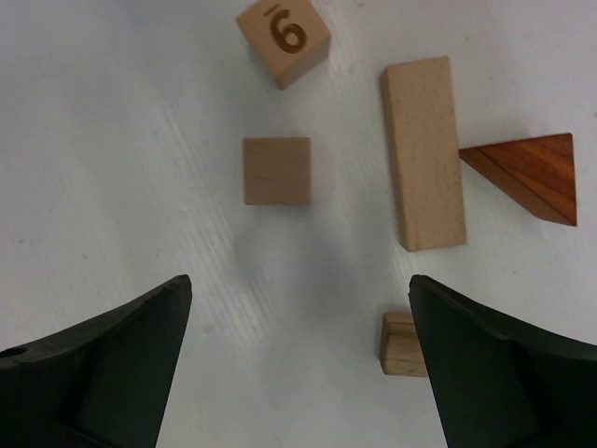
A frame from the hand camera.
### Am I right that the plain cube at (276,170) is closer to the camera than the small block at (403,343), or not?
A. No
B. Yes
B. Yes

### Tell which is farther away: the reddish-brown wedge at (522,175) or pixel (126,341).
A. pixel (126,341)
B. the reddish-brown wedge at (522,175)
B. the reddish-brown wedge at (522,175)

